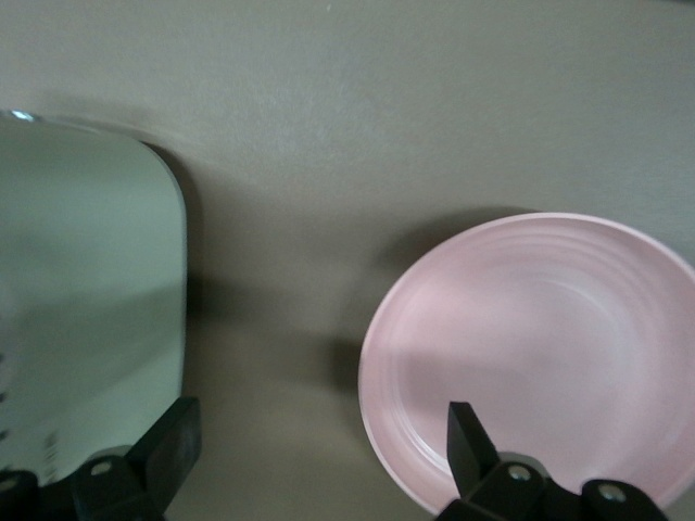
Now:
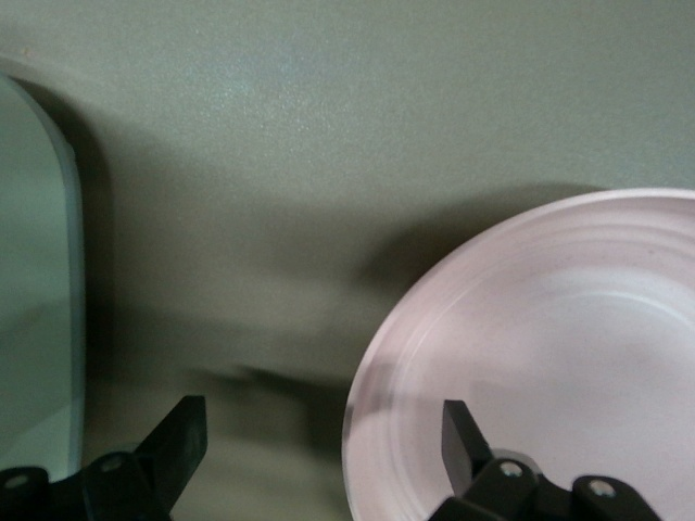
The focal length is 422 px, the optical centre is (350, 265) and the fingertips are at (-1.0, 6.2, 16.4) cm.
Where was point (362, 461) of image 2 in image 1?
[371, 395]
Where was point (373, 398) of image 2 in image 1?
[378, 353]
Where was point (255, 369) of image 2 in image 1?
[300, 328]
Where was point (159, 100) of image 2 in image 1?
[235, 154]
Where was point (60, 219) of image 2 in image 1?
[172, 234]
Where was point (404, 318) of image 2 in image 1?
[398, 298]
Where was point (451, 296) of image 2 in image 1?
[433, 284]
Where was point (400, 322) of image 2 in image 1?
[395, 301]
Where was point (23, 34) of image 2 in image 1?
[148, 114]
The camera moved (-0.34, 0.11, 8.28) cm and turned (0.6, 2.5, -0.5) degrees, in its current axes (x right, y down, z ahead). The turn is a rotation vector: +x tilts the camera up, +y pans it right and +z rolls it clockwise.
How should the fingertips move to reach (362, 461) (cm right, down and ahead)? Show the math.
In image 1: (371, 395)
Lens distortion: small
Without the rotation = (371, 395) rotated by (-0.6, -2.5, 0.5) degrees = (351, 400)
Shift in y = 400 − 461 = -61 px
Pixels from centre = 400 − 265 = 135 px
Depth = (focal length × move down − pixels from centre × move ahead) / shift = (422 × 0.11 − 135 × 8.28) / (-61) = (46.42 − 1117.8) / (-61) = -1071.38 / (-61) = 17.6 cm
Right of the camera = (x − centre x) × depth / focal length = (362 − 350) × 17.6 / 422 = 0.5 cm
Down from the camera = (y − centre y) × depth / focal length = (461 − 265) × 17.6 / 422 = 8.2 cm
Offset = (right, down, depth) − fingertips = (0.5, 8.2, 17.6) − (-1.0, 6.2, 16.4) = (1.5, 2.0, 1.2) cm
If I closed now, would that point be between the fingertips? no
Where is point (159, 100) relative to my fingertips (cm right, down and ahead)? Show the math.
In image 1: (235, 154)
Lens distortion: small
Without the rotation = (235, 154) rotated by (-0.6, -2.5, 0.5) degrees = (216, 156)
Shift in x = 216 − 159 = 57 px
Pixels from centre = 216 − 350 = -134 px
Depth = (focal length × move right − pixels from centre × move ahead) / shift = (422 × (-0.34) − (-134) × 8.28) / 57 = (-143.48 − (-1109.52)) / 57 = 966.04 / 57 = 16.9 cm
Right of the camera = (x − centre x) × depth / focal length = (159 − 350) × 16.9 / 422 = -7.6 cm
Down from the camera = (y − centre y) × depth / focal length = (100 − 265) × 16.9 / 422 = -6.6 cm
Offset = (right, down, depth) − fingertips = (-7.6, -6.6, 16.9) − (-1.0, 6.2, 16.4) = (-6.6, -12.8, 0.5) cm
If I closed now, would that point be between the fingertips? no
